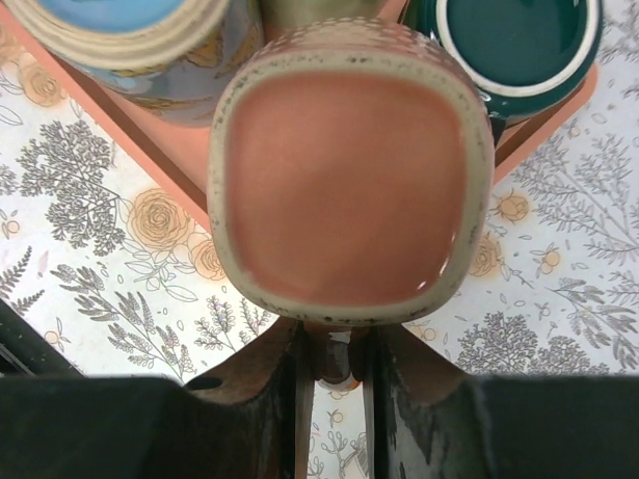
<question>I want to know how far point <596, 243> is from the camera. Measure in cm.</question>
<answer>Approximately 29.5 centimetres.</answer>
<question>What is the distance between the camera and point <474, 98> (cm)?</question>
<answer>Approximately 7.5 centimetres.</answer>
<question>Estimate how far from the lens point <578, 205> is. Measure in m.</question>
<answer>It's about 0.293 metres away.</answer>
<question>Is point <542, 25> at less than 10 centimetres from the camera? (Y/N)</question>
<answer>N</answer>
